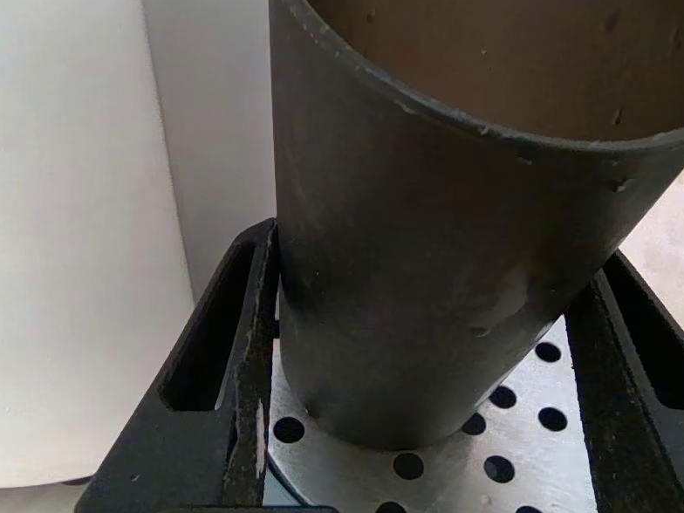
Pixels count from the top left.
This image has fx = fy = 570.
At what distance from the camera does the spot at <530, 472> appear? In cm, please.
15.5
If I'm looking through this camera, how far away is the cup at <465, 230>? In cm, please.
8.5
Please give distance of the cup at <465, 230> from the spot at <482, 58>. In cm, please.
7.0
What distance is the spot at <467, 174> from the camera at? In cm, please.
7.6
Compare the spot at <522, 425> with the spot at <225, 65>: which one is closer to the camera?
spot at <225, 65>
